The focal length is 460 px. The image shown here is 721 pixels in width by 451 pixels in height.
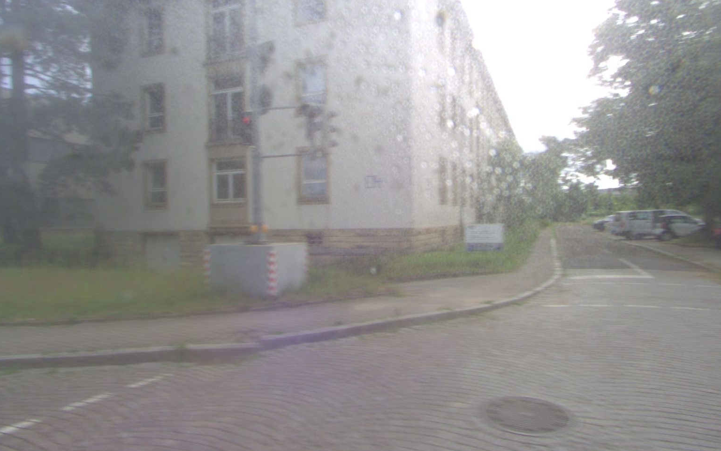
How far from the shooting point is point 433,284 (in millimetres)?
11846

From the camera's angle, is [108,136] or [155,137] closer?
[108,136]

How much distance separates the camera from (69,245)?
79.7 feet

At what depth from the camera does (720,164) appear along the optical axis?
66.9ft

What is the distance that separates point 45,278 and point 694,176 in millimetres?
24858

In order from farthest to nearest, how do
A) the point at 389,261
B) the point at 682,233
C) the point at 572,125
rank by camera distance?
the point at 682,233, the point at 572,125, the point at 389,261

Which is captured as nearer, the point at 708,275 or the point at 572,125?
the point at 708,275

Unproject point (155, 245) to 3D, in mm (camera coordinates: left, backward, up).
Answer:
(10033, -22499, -922)

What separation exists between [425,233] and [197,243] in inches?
409

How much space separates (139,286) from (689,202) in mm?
23710

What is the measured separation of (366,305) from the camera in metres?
8.11

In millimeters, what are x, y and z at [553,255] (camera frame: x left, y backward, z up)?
(-8100, -19317, -1185)

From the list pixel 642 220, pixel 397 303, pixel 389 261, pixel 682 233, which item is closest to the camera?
pixel 397 303

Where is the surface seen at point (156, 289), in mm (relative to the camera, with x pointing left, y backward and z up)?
(3603, -8126, -1093)

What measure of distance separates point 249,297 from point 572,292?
22.1 feet

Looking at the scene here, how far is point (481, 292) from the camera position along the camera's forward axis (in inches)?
394

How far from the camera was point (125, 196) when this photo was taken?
74.5 ft

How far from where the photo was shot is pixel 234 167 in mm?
22512

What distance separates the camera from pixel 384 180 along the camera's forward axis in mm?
17568

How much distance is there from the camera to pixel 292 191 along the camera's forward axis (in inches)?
752

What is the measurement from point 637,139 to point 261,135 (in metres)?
19.8

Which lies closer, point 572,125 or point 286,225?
point 286,225

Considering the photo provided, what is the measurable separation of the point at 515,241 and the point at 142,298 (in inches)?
707
